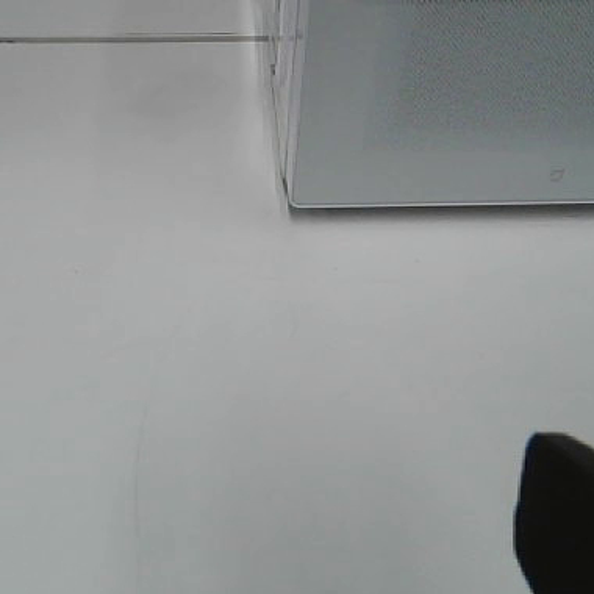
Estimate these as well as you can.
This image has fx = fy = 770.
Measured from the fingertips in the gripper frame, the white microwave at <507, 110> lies 18.0 centimeters right, 3.6 centimeters up and 39.0 centimeters forward.
